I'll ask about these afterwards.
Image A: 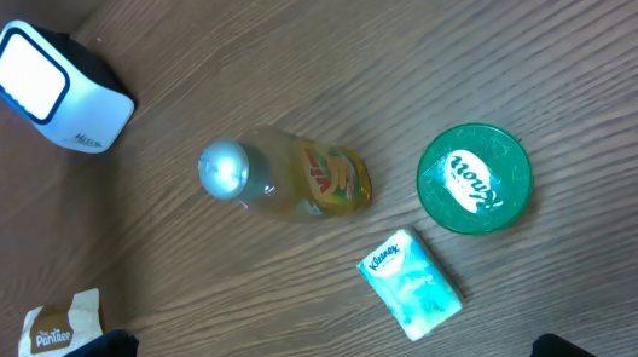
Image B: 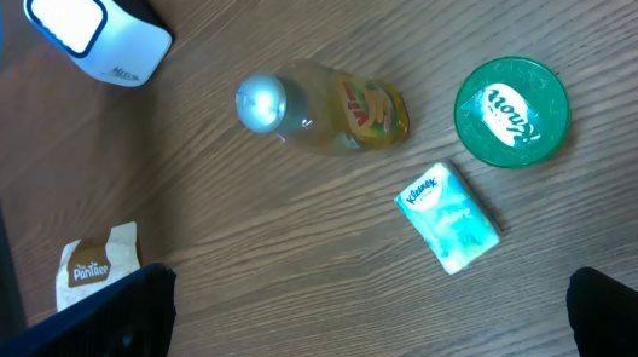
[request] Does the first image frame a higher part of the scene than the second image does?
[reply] yes
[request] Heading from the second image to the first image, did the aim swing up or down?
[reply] up
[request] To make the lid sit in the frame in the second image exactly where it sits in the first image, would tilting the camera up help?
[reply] yes
